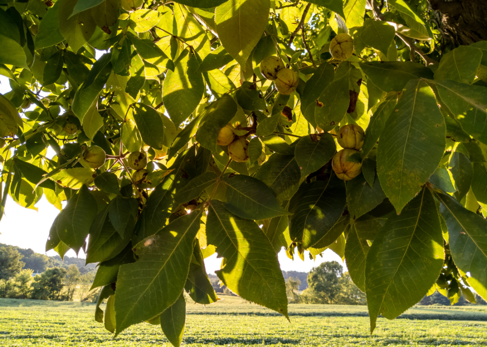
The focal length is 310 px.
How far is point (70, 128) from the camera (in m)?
1.770
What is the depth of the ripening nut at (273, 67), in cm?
71.4
